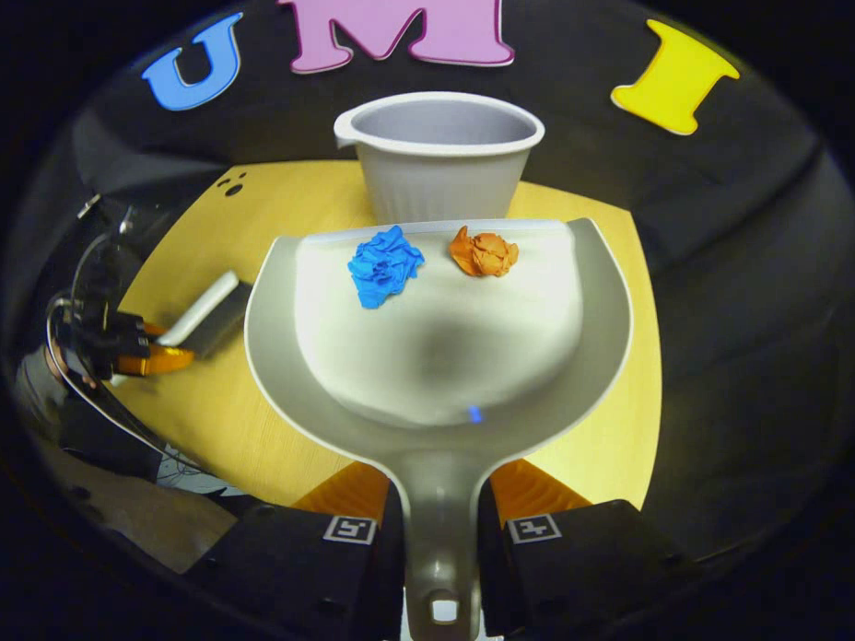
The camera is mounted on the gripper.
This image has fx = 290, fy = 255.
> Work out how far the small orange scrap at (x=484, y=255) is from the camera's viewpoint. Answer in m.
Looks like 0.177 m.
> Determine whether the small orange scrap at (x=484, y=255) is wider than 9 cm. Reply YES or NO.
NO
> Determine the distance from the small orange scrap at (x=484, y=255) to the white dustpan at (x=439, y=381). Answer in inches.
Roughly 3.6 in.
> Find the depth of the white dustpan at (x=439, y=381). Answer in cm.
I'd say 16.6 cm.
